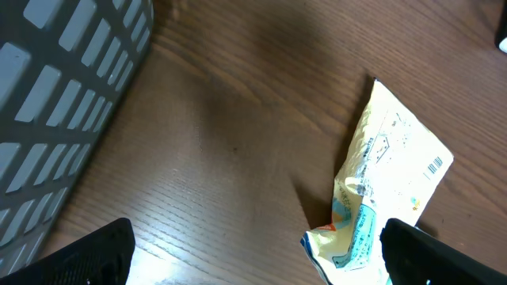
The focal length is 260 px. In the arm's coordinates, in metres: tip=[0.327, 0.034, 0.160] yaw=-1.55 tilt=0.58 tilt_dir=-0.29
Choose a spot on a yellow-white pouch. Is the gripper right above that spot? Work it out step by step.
Yellow-white pouch: pixel (398, 161)
Going straight down, the gripper lands at: (221, 190)
Error right in the image ≈ 0.167 m
Error up in the image ≈ 0.031 m
Image right, in the arm's axes = (cos(yaw), sin(yaw)) = (cos(-1.55), sin(-1.55)) = (0.021, -1.000)
Image up, in the arm's axes = (-sin(yaw), cos(yaw)) = (1.000, 0.021)
Move = error right · image right + error up · image up = 0.167 · (0.021, -1.000) + 0.031 · (1.000, 0.021) = (0.035, -0.166) m
Target = tip + move = (0.327, 0.034) + (0.035, -0.166) = (0.362, -0.132) m
Length of the move = √(0.035² + (-0.166)²) = 0.170 m
Lined up (within 0.02 m)? 0.170 ≥ 0.02, so no
